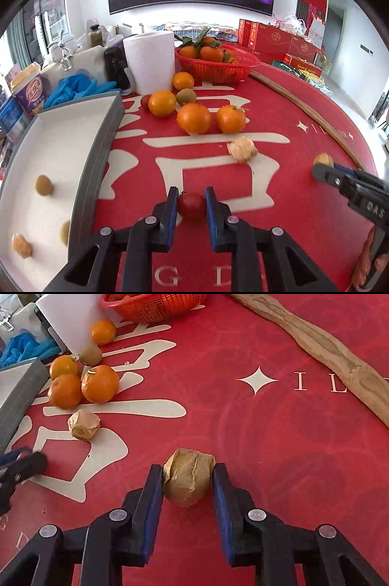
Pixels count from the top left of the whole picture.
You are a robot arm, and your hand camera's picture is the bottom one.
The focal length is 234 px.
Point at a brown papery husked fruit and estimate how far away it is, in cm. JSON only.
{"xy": [187, 481], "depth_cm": 10.5}
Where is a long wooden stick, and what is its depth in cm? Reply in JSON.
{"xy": [355, 375], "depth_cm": 13.0}
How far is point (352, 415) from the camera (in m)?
0.123
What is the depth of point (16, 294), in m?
0.269
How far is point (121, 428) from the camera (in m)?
0.181
